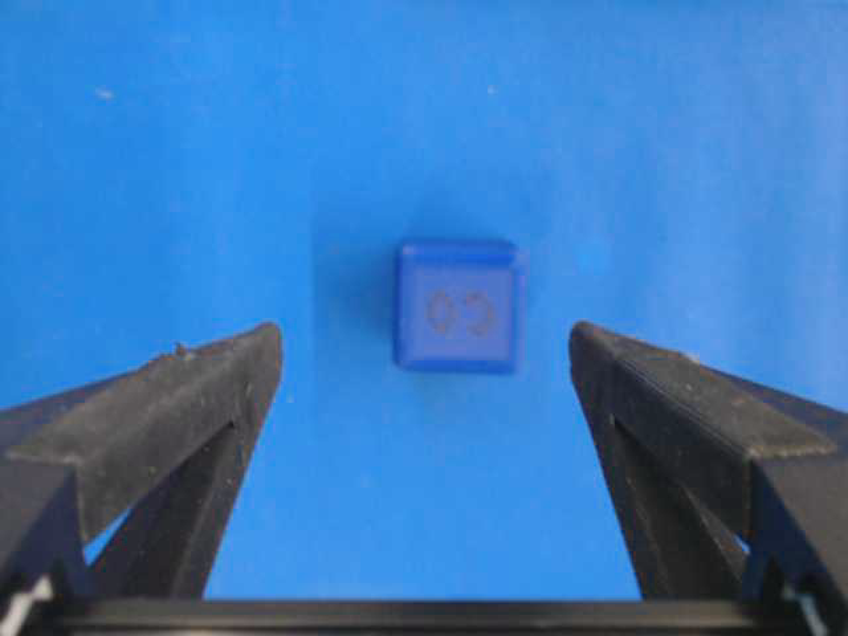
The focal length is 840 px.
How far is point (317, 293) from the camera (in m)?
0.306
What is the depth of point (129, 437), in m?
0.102
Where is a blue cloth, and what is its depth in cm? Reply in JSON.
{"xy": [425, 118], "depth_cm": 30.1}
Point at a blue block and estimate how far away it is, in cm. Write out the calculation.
Location: (459, 305)
Edges: (393, 303), (519, 307)
Size in pixels = sqrt((519 - 393)^2 + (307 - 303)^2) = 126 px
Physical size: about 4.0 cm
Depth = focal length * physical size / size in pixels = 840 * 4.0 / 126 = 26.7 cm
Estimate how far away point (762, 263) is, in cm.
30.7
